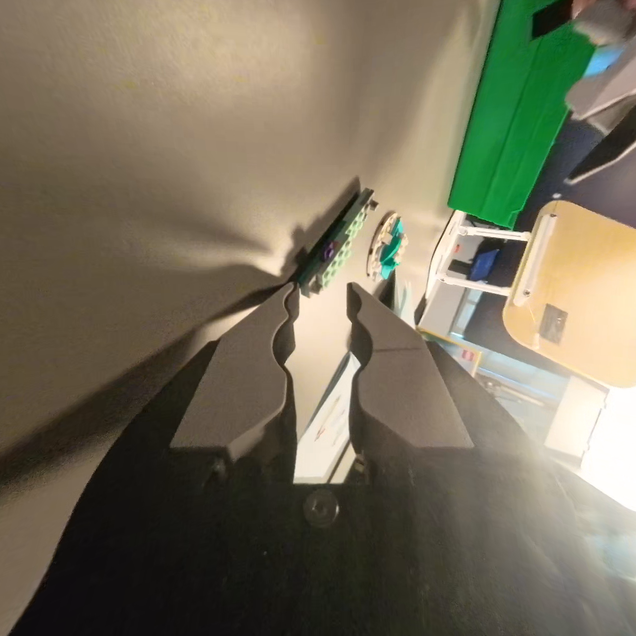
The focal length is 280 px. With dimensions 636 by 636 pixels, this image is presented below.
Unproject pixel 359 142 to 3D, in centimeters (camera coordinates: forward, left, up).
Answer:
(15.8, -2.3, 9.9)

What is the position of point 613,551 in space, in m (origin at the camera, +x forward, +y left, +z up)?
(2.566, -2.671, -2.118)

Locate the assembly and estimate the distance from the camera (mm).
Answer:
(333,243), 158 mm

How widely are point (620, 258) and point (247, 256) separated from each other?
0.741m

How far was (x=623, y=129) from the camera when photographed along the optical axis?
17.3cm

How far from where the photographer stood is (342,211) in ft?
0.564

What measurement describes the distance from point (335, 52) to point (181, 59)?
7.6 cm

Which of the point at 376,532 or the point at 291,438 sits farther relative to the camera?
the point at 291,438

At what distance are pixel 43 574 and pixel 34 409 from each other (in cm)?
6.3

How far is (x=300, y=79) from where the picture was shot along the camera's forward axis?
0.345 ft

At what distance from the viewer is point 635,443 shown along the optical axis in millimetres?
463

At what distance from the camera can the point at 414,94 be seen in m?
0.197

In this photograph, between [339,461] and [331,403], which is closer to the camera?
[331,403]

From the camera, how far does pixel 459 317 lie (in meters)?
4.068

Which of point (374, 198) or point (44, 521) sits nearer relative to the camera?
point (44, 521)

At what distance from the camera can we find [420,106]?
21.4cm

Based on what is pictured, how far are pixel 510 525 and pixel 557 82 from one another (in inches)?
17.46

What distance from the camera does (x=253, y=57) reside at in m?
0.087
